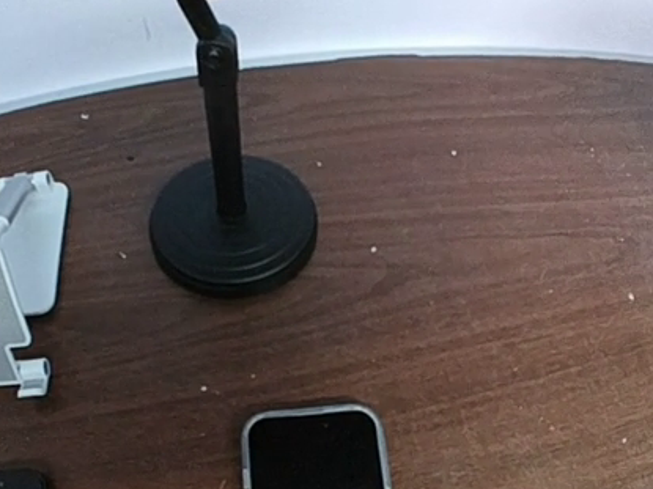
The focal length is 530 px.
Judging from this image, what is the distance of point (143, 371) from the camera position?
0.290 meters

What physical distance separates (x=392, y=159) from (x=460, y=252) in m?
0.094

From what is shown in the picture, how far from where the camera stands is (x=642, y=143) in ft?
1.518

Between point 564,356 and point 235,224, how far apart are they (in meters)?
0.232

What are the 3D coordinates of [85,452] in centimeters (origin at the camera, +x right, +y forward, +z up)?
(-13.4, 25.7, -11.5)

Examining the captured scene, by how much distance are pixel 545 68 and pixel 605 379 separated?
13.54 inches

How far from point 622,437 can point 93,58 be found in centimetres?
52.5

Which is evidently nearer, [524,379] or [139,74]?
[524,379]

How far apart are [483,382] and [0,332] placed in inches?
11.15

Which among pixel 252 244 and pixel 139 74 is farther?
pixel 139 74

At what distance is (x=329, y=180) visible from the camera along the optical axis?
388 millimetres

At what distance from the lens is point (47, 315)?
0.304 m

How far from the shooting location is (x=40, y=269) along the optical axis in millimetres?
315

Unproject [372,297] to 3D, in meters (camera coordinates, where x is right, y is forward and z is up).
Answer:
(0.029, 0.332, -0.034)

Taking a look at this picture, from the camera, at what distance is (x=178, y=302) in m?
0.318

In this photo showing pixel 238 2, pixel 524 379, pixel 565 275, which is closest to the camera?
pixel 524 379

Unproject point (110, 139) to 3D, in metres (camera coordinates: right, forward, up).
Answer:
(-0.172, 0.398, 0.088)

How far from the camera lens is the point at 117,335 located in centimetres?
30.1

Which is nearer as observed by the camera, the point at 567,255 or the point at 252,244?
the point at 252,244

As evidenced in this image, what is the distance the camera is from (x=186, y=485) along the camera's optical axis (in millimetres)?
254

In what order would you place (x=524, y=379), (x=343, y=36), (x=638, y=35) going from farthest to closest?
(x=638, y=35) > (x=343, y=36) > (x=524, y=379)

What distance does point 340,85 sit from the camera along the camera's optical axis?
0.456 metres

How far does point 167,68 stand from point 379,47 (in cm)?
21.1
